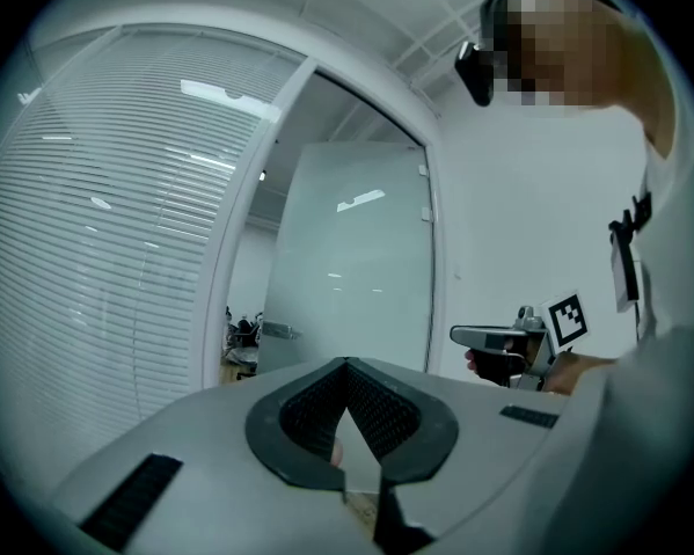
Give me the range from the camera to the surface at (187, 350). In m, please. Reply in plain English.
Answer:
0.269 m, roughly.
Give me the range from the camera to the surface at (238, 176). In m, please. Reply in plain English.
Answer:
0.345 m, roughly.
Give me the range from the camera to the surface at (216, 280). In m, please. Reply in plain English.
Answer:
0.312 m, roughly.
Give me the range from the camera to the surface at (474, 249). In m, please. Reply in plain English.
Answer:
0.900 m, roughly.
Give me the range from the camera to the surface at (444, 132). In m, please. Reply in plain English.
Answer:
1.167 m, roughly.
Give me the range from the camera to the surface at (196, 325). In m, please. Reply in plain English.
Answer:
0.284 m, roughly.
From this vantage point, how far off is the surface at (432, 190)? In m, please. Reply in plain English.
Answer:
It's 0.940 m away.
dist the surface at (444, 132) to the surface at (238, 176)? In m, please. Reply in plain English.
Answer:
Estimated: 1.737 m.
